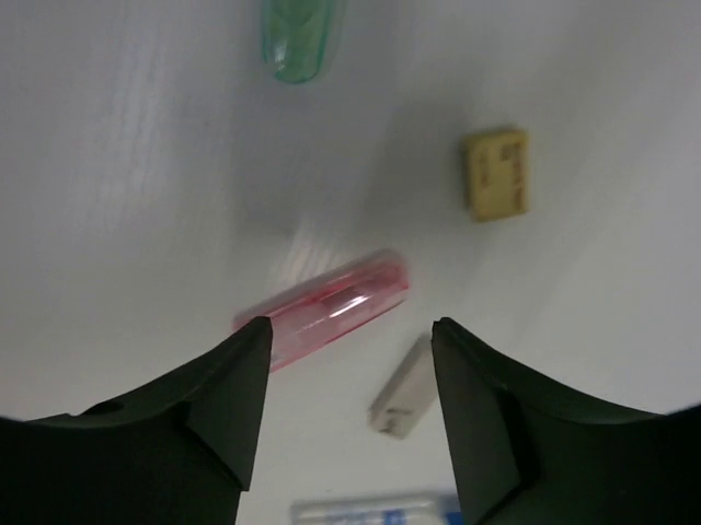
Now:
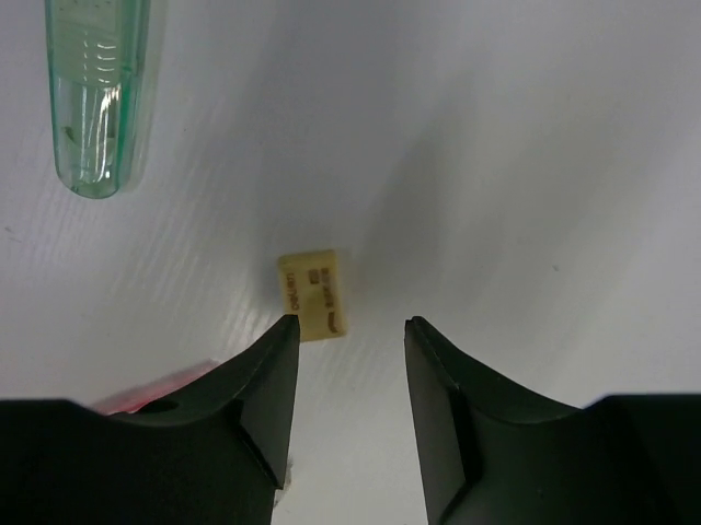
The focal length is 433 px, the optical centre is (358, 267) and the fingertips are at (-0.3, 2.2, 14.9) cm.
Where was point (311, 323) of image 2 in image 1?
[495, 201]
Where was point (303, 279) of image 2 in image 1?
[495, 155]
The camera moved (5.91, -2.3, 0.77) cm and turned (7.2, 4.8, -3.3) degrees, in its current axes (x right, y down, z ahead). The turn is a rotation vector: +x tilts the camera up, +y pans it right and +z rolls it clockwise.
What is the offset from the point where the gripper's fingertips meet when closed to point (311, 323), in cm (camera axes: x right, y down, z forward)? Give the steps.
In image 1: (495, 201)
Lens distortion: small
With the camera's turn undone = (495, 201) rotated by (-7.2, -4.8, 3.3) degrees = (457, 263)
Shift in x = 457 − 311 = 146 px
Pixels from centre = 457 − 358 = 99 px
Depth = (focal length × move right − pixels from centre × move ahead) ÷ shift = (433 × 5.91 − 99 × 0.77) ÷ 146 = (2559.03 − 76.23) ÷ 146 = 2482.8 ÷ 146 = 17.0 cm
Right of the camera = (x − centre x) × depth ÷ focal length = (311 − 358) × 17.0 ÷ 433 = -1.8 cm
Down from the camera = (y − centre y) × depth ÷ focal length = (323 − 267) × 17.0 ÷ 433 = 2.2 cm
Offset = (right, down, depth) − fingertips = (-1.8, 2.2, 17.0) − (-0.3, 2.2, 14.9) = (-1.5, 0.0, 2.1) cm
Between the fingers? maybe
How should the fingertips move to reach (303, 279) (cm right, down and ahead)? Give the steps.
In image 1: (495, 155)
Lens distortion: small
With the camera's turn undone = (495, 155) rotated by (-7.2, -4.8, 3.3) degrees = (458, 220)
Shift in x = 458 − 303 = 155 px
Pixels from centre = 458 − 358 = 100 px
Depth = (focal length × move right − pixels from centre × move ahead) ÷ shift = (433 × 5.91 − 100 × 0.77) ÷ 155 = (2559.03 − 77) ÷ 155 = 2482.03 ÷ 155 = 16.0 cm
Right of the camera = (x − centre x) × depth ÷ focal length = (303 − 358) × 16.0 ÷ 433 = -2.0 cm
Down from the camera = (y − centre y) × depth ÷ focal length = (279 − 267) × 16.0 ÷ 433 = 0.4 cm
Offset = (right, down, depth) − fingertips = (-2.0, 0.4, 16.0) − (-0.3, 2.2, 14.9) = (-1.7, -1.8, 1.1) cm
Between the fingers? no
